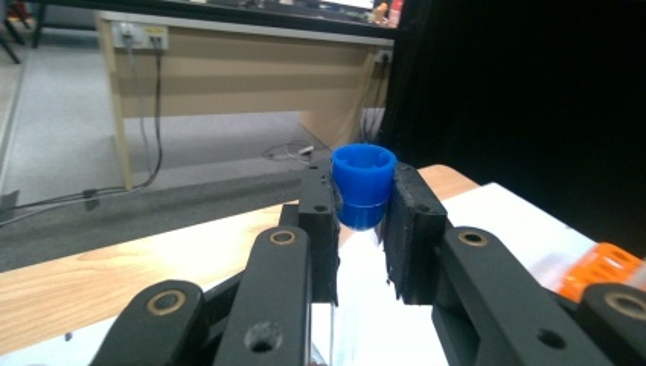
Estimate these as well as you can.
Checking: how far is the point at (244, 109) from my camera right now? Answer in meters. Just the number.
1.54
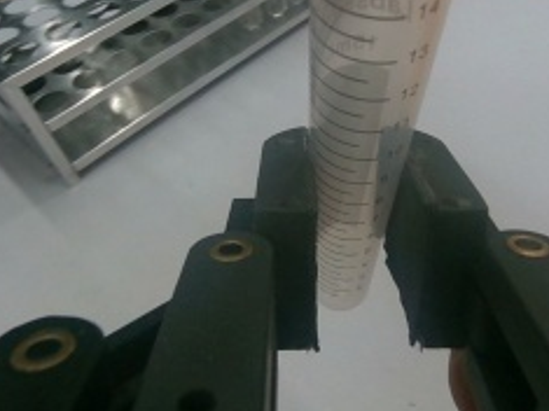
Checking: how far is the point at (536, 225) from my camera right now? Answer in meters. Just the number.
0.22
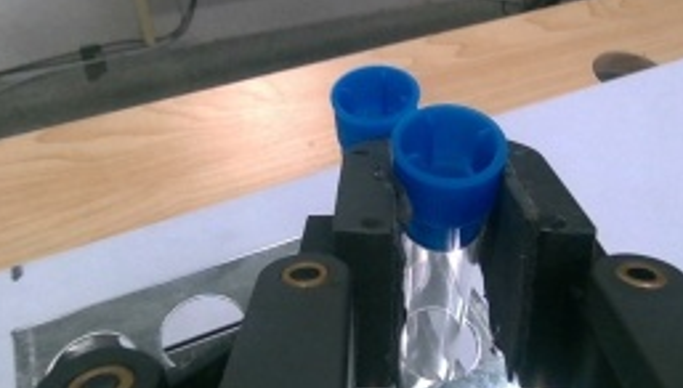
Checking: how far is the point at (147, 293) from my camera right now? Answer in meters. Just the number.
0.22
